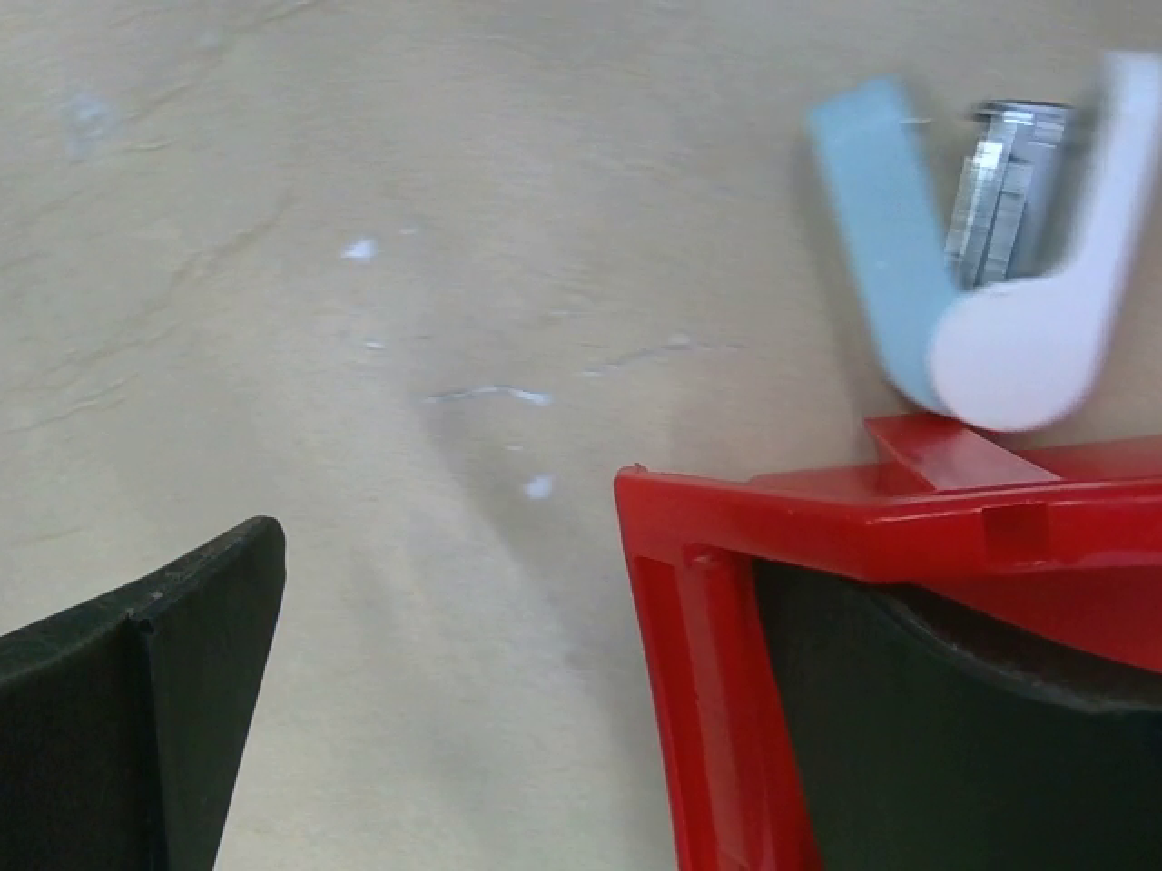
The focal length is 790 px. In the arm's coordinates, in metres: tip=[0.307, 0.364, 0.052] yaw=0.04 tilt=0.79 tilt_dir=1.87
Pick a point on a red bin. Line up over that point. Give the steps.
Red bin: at (683, 597)
Going straight down, the gripper lands at: (558, 489)
Error right in the picture ≈ 0.033 m
Error up in the picture ≈ -0.009 m
Picture right, in the arm's axes = (cos(yaw), sin(yaw)) = (cos(0.04), sin(0.04)) = (0.999, 0.040)
Picture up, in the arm's axes = (-sin(yaw), cos(yaw)) = (-0.040, 0.999)
Move = error right × picture right + error up × picture up = 0.033 × (0.999, 0.040) + (-0.009) × (-0.040, 0.999) = (0.033, -0.008) m
Target = tip + move = (0.307, 0.364) + (0.033, -0.008) = (0.340, 0.356) m
Distance to move = √(0.033² + (-0.008)²) = 0.034 m
Lined up before the move (within 0.02 m)? 0.034 ≥ 0.02, so no
